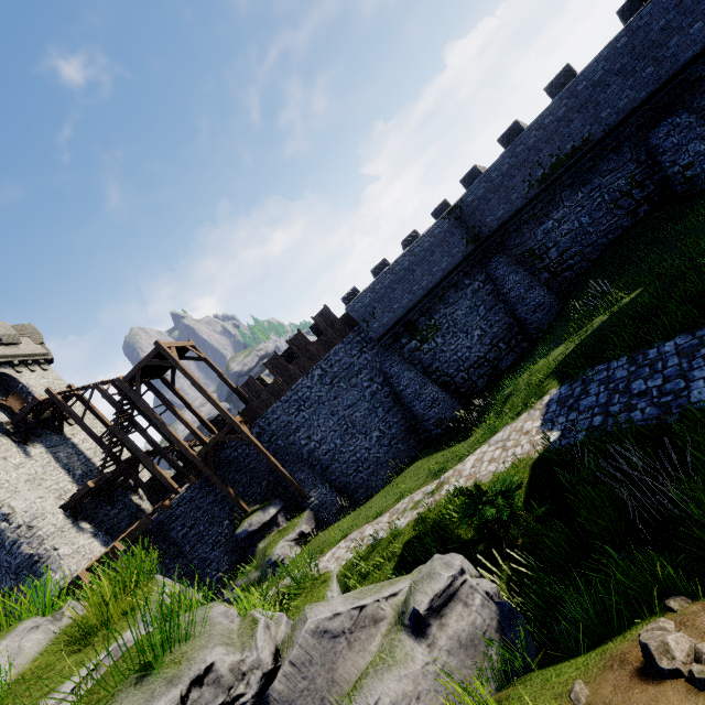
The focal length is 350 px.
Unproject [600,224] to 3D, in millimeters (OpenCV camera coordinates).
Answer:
(12035, -6218, 17078)

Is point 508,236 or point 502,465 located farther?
point 508,236

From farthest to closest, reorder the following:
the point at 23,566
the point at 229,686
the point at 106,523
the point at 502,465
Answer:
the point at 106,523 > the point at 23,566 > the point at 502,465 > the point at 229,686

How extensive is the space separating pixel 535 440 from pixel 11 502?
942 inches

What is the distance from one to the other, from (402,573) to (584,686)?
264 inches

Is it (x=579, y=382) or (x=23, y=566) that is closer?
(x=579, y=382)

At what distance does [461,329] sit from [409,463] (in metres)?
8.22

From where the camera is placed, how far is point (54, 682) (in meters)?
3.99

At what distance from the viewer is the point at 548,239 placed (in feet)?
60.9

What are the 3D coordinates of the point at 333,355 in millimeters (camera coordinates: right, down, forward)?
(-1129, 161, 20641)

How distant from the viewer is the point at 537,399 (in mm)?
10656

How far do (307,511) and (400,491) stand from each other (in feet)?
23.8

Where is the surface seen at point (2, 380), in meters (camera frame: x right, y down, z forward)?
(-22.93, 1.84, 23.11)

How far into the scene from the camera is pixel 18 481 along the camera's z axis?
60.3ft

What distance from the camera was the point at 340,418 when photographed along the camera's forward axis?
68.2ft

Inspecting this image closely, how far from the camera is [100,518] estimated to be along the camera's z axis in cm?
2045

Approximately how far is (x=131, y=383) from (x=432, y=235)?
1914 centimetres

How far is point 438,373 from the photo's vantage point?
20.7 meters

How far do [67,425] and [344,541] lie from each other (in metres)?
22.1

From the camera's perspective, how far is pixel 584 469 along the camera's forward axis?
262 inches

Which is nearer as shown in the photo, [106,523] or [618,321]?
[618,321]

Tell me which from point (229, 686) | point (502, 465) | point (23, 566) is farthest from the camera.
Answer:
point (23, 566)

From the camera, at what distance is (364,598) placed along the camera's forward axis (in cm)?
418
